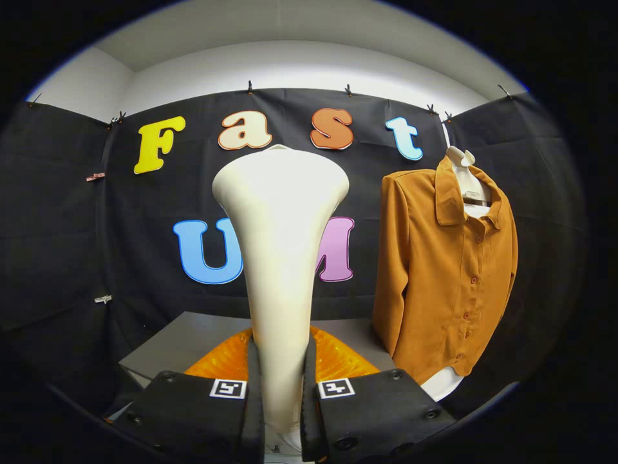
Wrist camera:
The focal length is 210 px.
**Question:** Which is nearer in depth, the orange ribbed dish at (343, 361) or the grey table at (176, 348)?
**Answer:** the orange ribbed dish

